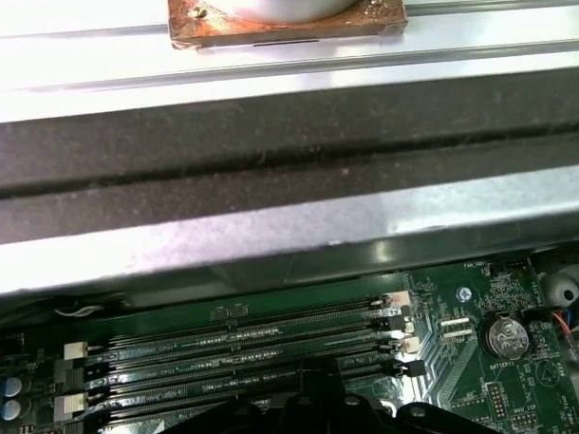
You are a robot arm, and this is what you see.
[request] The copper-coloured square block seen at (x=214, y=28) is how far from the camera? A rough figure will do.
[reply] The camera is 24 centimetres from the copper-coloured square block seen at (x=214, y=28).
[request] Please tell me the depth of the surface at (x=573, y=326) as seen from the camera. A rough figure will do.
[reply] 20 centimetres.
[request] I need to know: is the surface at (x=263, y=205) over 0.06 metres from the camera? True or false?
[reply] false
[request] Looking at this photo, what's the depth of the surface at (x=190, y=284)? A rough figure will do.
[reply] Around 16 centimetres.
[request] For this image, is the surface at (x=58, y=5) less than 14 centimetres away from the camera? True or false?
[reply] false
